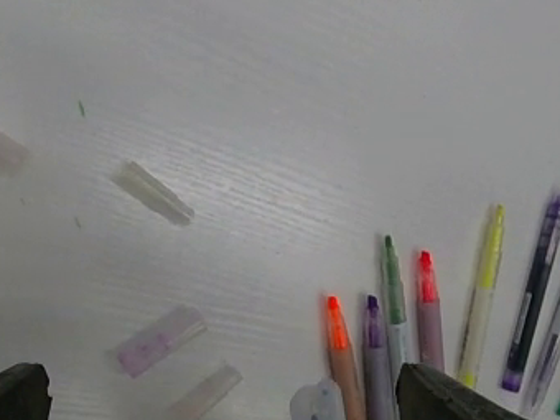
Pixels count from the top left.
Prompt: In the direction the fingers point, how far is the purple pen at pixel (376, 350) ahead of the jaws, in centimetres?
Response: Still 10.4 centimetres.

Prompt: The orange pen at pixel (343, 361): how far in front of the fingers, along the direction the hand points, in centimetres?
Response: 9.5 centimetres forward.

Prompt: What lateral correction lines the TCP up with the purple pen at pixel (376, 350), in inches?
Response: From here, 2.8 inches to the right.

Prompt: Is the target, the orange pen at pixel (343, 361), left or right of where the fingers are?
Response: I'm going with right.

